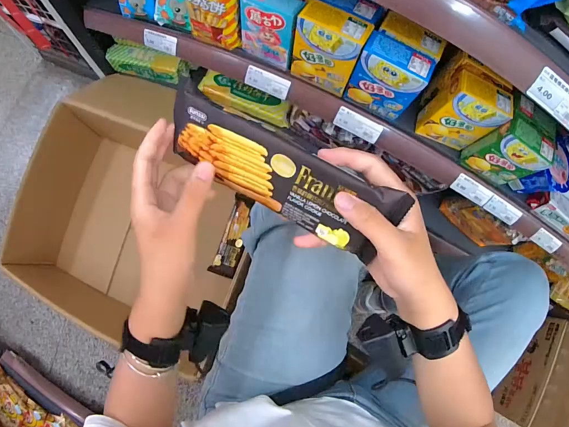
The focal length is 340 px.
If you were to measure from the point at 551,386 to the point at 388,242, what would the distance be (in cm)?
81.5

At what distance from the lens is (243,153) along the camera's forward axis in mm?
261

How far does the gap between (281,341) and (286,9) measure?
0.434 metres

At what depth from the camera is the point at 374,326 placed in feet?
0.947

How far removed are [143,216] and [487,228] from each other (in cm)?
69.9

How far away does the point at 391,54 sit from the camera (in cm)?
37.7

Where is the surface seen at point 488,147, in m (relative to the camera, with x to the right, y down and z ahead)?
(0.306, -0.102, 0.444)

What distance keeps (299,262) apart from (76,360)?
2.884ft

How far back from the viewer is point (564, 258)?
1.786 ft

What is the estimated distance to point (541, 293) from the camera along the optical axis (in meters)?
0.413

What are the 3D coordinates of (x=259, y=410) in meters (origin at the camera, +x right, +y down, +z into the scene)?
(-0.029, 0.207, 0.319)

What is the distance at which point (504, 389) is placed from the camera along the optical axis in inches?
29.61

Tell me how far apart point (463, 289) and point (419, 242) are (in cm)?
34.8

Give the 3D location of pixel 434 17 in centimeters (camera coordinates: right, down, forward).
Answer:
(13.1, -17.7, 25.0)

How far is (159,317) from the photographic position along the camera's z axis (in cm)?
26.7

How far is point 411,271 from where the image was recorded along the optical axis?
236mm

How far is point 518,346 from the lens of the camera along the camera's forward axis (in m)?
0.416
